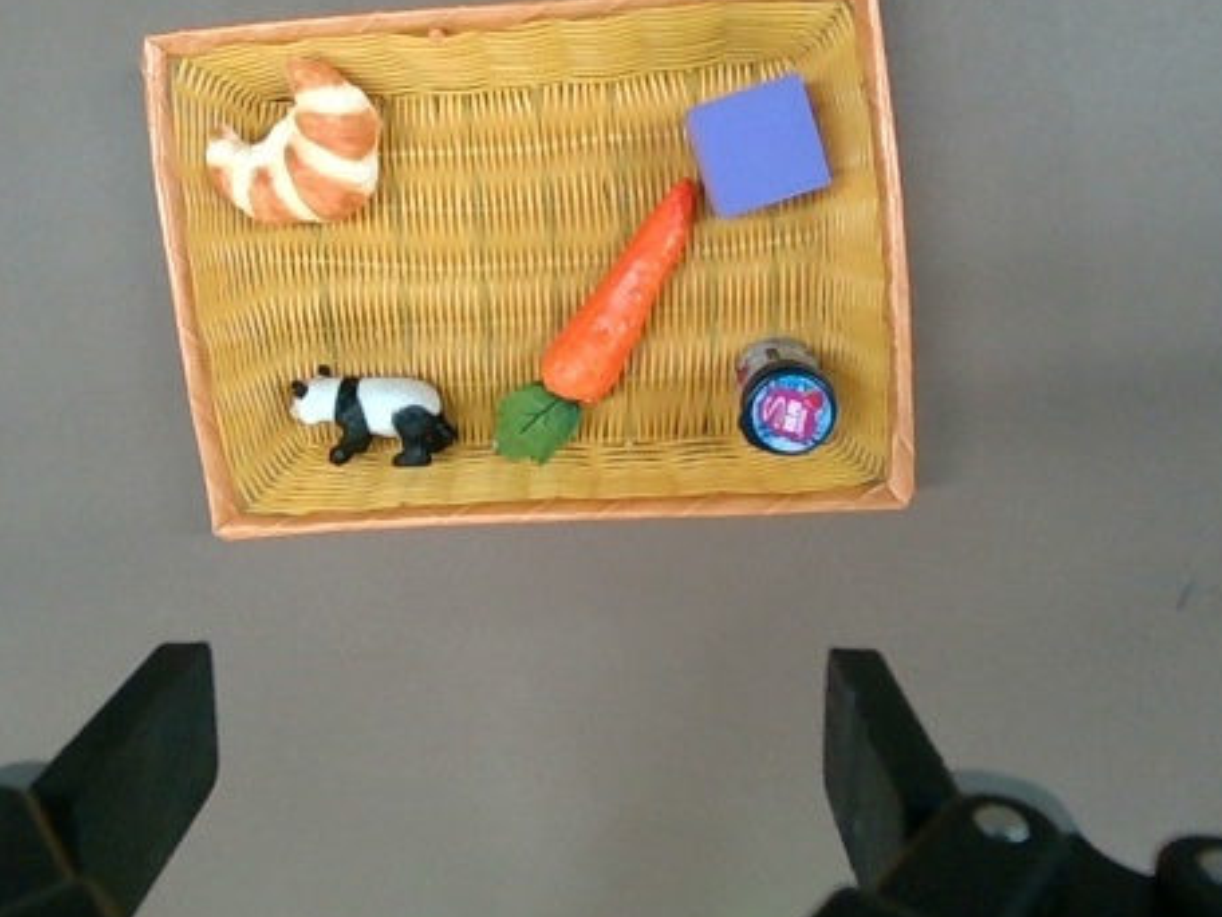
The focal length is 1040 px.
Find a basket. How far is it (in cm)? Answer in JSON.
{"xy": [531, 116], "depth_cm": 61.3}
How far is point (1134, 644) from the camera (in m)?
0.630
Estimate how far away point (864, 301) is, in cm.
57.2
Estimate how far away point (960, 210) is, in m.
0.605
